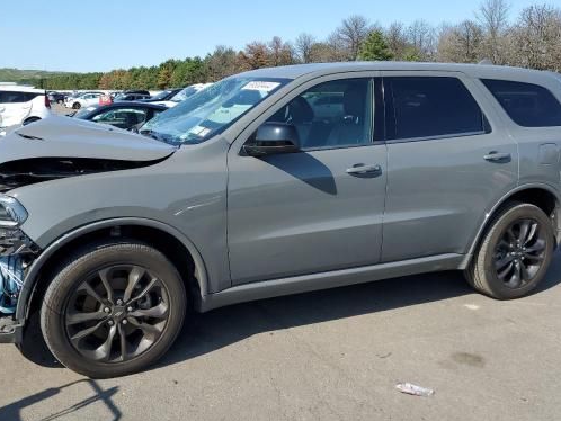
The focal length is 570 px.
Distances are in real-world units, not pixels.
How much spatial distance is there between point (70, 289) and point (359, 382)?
1.81 m

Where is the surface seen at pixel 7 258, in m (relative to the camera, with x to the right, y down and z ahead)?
(-1.59, 0.28, 3.27)

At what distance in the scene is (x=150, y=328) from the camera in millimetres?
3516

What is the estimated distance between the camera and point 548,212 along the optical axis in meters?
5.14

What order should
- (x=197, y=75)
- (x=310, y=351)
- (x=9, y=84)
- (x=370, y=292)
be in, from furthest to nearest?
(x=197, y=75), (x=9, y=84), (x=370, y=292), (x=310, y=351)

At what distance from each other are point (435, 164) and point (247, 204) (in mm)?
1526

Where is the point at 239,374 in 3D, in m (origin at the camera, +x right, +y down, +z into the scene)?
(-0.26, 1.02, 3.55)

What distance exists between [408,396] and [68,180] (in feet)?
7.63

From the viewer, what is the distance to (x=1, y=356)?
367 cm

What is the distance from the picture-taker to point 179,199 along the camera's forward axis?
3.43 meters

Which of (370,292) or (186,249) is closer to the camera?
(186,249)

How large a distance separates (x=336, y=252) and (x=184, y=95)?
1958cm

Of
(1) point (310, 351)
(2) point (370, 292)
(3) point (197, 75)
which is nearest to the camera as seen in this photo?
(1) point (310, 351)

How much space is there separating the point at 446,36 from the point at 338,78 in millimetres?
58264

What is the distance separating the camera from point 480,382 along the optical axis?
3.57 metres

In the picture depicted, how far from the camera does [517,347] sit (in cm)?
406

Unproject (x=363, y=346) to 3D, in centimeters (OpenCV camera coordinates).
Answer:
(57, 94, 398)

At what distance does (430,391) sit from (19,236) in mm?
2540

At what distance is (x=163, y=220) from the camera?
134 inches

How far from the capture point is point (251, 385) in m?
3.42

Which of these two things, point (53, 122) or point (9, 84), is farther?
point (9, 84)

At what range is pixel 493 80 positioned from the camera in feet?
15.7
